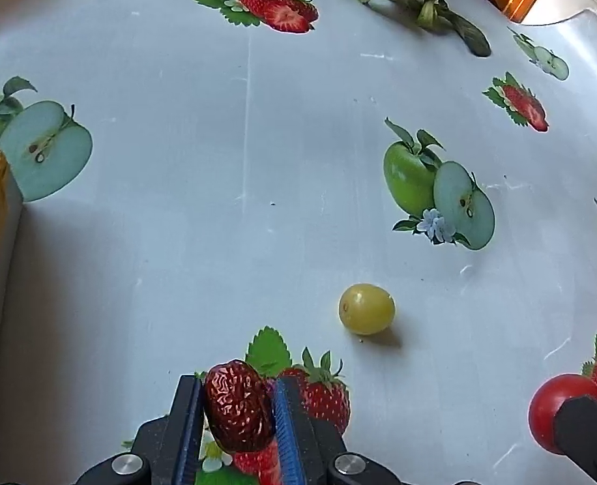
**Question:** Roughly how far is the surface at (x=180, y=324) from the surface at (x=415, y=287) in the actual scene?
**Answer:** ~122 millimeters.

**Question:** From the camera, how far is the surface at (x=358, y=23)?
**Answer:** ~282 millimeters.

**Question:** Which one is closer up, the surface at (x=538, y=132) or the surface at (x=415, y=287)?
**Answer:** The surface at (x=415, y=287).

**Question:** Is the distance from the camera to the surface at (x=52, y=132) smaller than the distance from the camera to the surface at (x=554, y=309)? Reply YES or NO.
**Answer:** YES.

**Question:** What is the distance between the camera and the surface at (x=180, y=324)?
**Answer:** ~161 millimeters.

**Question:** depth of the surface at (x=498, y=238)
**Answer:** ~245 millimeters.

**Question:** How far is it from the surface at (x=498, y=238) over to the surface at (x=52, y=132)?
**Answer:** ~275 millimeters.

